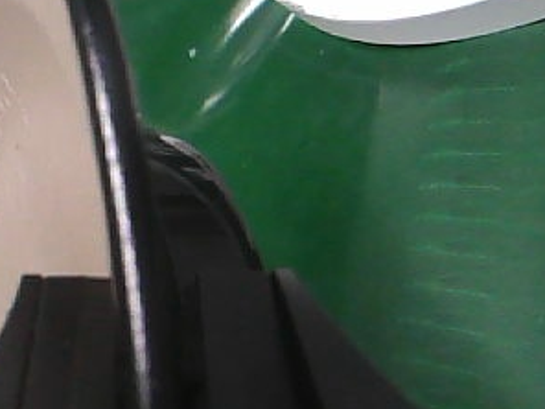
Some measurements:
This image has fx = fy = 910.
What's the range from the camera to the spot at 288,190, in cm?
Approximately 62.2 cm
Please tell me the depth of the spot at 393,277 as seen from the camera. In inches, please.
Approximately 21.0 in
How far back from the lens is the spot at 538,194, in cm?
Approximately 49.1 cm
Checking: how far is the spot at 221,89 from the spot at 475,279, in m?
Approximately 0.305 m
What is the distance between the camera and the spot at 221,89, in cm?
Approximately 73.4 cm
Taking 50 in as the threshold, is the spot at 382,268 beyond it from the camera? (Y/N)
N
